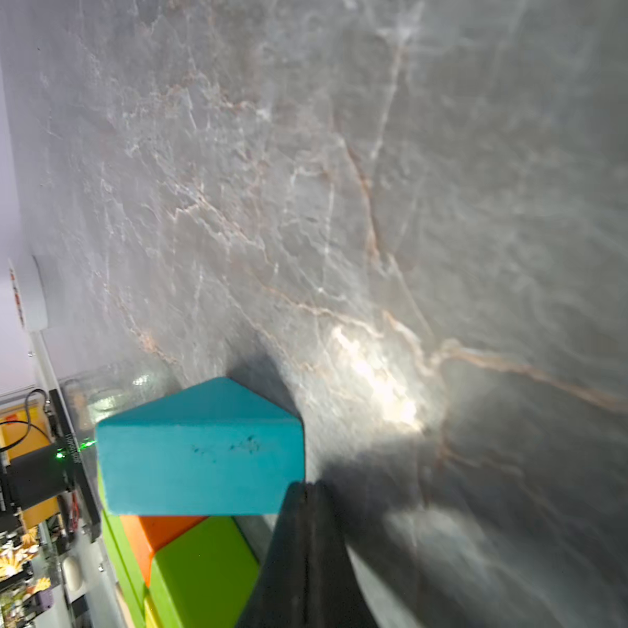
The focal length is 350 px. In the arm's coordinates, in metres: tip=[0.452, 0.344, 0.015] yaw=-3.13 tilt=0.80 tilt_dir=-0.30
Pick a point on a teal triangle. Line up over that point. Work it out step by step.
Teal triangle: pixel (200, 462)
Going straight down, the gripper lands at: (316, 496)
Offset right in the picture ≈ -0.020 m
Offset up in the picture ≈ 0.012 m
Picture right, in the arm's axes = (cos(yaw), sin(yaw)) = (cos(-3.13), sin(-3.13)) = (-1.000, -0.012)
Picture up, in the arm's axes = (-sin(yaw), cos(yaw)) = (0.012, -1.000)
Move = offset right × picture right + offset up × picture up = -0.020 × (-1.000, -0.012) + 0.012 × (0.012, -1.000) = (0.020, -0.012) m
New position = tip + move = (0.452, 0.344) + (0.020, -0.012) = (0.472, 0.332) m
Length of the move = √(0.020² + (-0.012)²) = 0.023 m
Already lined up (within 0.02 m)? 0.023 ≥ 0.02, so no
